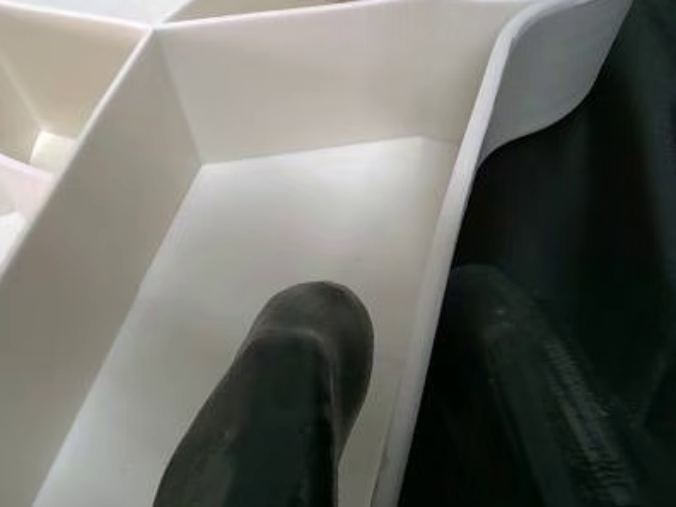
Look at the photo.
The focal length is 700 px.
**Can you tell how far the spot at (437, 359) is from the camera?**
Estimated at 3.3 inches.

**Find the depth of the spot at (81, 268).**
The camera is 4.8 inches from the spot at (81, 268).

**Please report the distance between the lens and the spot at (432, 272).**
3.2 inches from the camera.

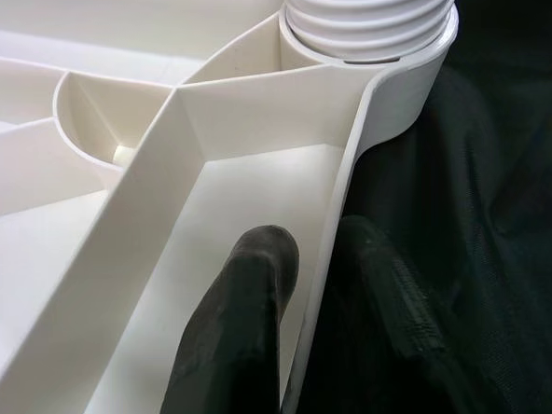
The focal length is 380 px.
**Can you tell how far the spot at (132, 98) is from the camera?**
Estimated at 5.8 inches.

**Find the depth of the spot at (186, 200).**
The camera is 6.0 inches from the spot at (186, 200).

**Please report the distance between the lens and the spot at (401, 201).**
5.4 inches from the camera.

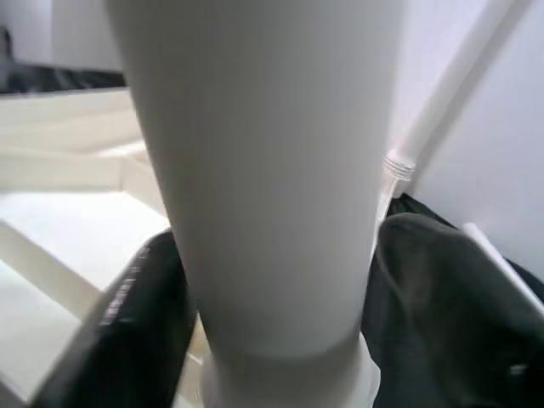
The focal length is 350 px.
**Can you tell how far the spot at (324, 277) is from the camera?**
Estimated at 2.2 inches.

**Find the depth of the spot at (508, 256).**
The camera is 16.7 inches from the spot at (508, 256).

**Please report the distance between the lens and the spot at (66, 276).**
6.8 inches from the camera.

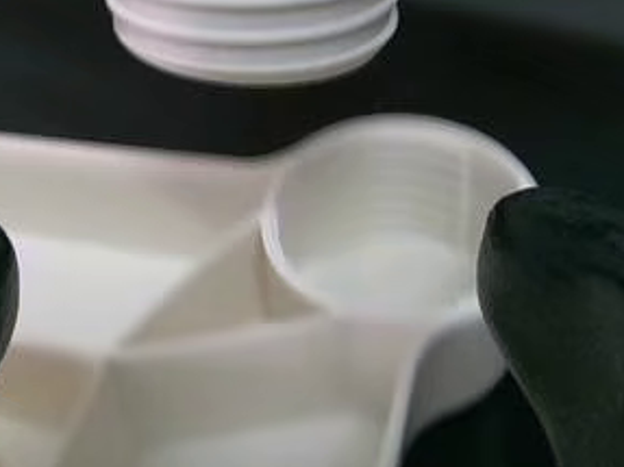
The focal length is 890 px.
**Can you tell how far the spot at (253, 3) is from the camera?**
Estimated at 4.6 inches.

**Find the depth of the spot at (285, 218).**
The camera is 6.8 inches from the spot at (285, 218).

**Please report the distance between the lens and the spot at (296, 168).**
7.0 inches from the camera.

